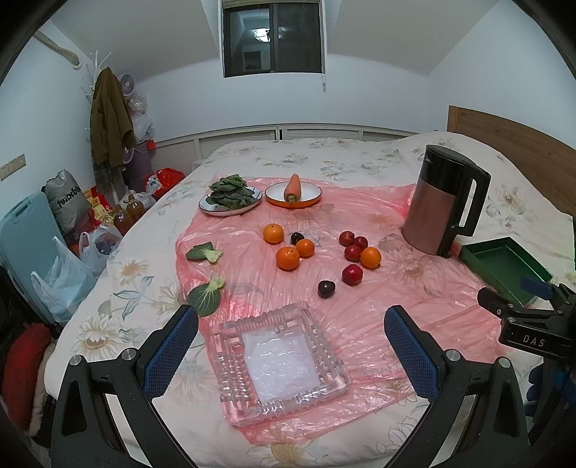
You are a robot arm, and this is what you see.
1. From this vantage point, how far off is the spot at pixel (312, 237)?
~48.8 centimeters
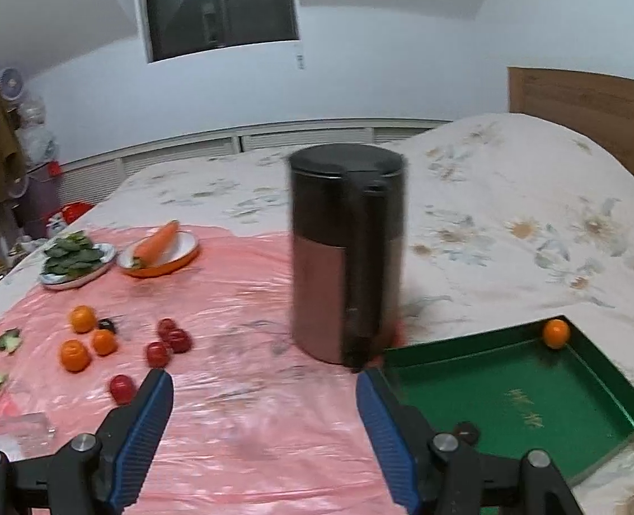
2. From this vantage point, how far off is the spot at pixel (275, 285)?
~53.4 centimeters
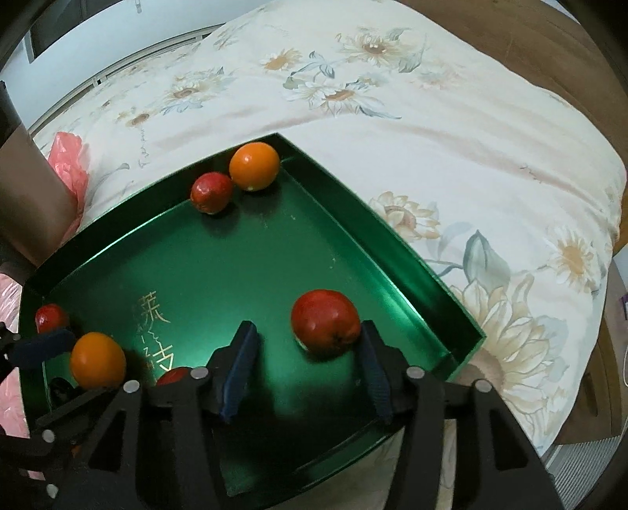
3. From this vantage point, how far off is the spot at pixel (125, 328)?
~12.4 centimeters
